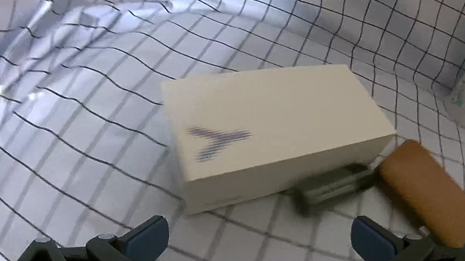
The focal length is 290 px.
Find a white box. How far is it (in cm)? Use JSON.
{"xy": [251, 133], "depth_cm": 20.0}
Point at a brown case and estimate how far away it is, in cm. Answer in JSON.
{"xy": [410, 172], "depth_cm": 25.2}
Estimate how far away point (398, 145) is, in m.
0.296
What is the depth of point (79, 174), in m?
0.211
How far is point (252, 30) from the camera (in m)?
0.364
